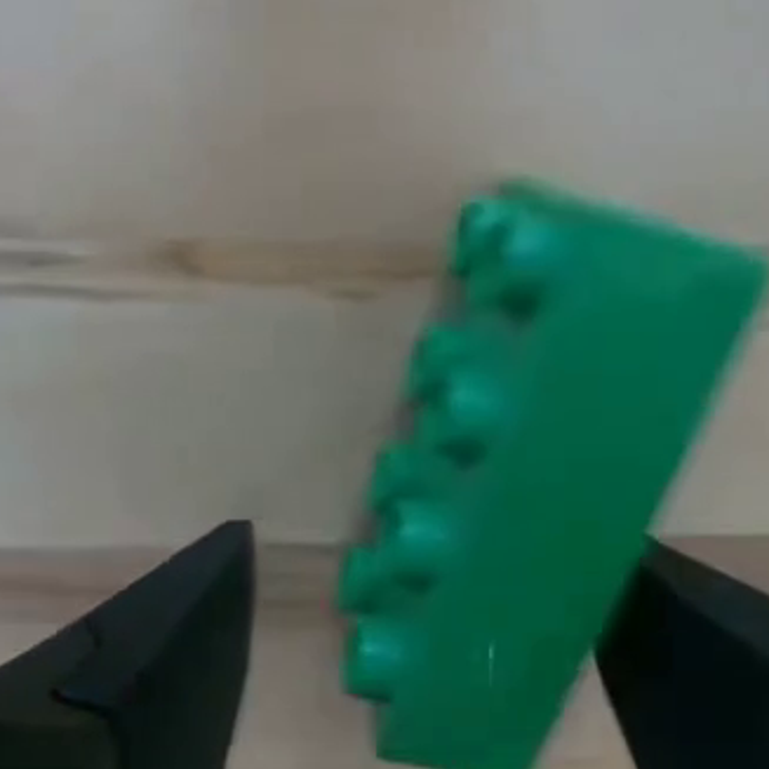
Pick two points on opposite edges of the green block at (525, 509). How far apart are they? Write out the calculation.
Real size ≈ 6.3 cm
Edges: (436, 767), (627, 214)
Size in the image = √((627 - 436)² + (767 - 214)²) = 585 px
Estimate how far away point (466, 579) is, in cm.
8.1
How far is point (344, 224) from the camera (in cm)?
10.0
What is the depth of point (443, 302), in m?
0.105
